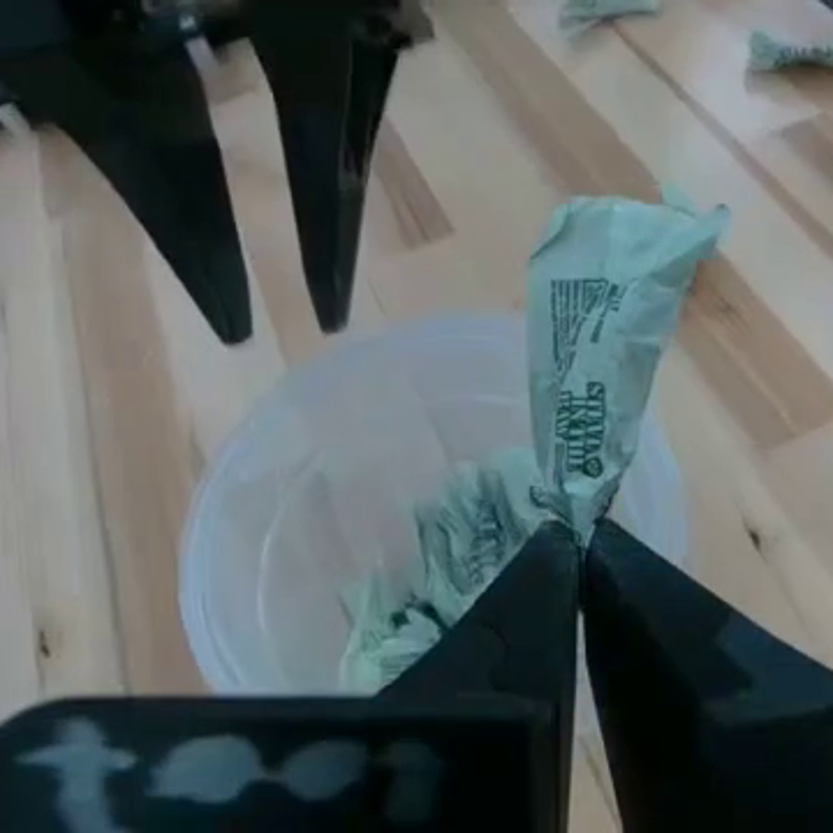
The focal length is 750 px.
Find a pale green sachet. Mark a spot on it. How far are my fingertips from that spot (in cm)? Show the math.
Where the fingertips would meet: pixel (586, 555), depth: about 11.0 cm
Pale green sachet: pixel (621, 251), depth: about 10.3 cm
Forward = object depth - fingertip depth = 10.3 - 11.0 = -0.7 cm
Right of the fingertips: about 0.4 cm
Down from the fingertips: about -4.3 cm
Total distance = sqrt(forward^2 + right^2 + down^2) = sqrt((-0.7)^2 + 0.4^2 + (-4.3)^2) = 4.4 cm
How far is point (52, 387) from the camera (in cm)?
30.4
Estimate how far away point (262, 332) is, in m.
0.308
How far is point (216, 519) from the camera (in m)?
0.164
